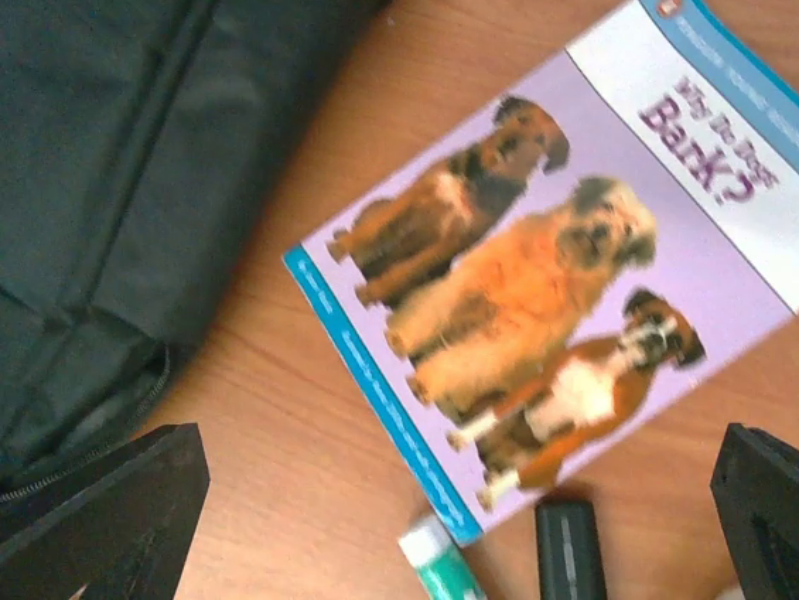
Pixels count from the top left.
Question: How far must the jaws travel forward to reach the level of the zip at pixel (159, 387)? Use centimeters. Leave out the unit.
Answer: 11.8

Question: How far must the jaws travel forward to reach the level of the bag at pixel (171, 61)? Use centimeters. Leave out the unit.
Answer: 16.7

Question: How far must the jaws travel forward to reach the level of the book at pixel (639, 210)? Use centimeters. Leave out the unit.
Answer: 15.7

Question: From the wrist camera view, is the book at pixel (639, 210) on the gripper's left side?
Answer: Nope

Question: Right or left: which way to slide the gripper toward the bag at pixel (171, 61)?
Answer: left

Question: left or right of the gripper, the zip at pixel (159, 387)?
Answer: left

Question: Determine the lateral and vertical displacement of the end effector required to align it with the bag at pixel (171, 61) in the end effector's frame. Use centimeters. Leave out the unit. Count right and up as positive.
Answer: -12.1, 4.7

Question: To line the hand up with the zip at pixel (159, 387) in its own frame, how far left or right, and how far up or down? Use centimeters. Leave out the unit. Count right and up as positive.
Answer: -13.1, -8.2

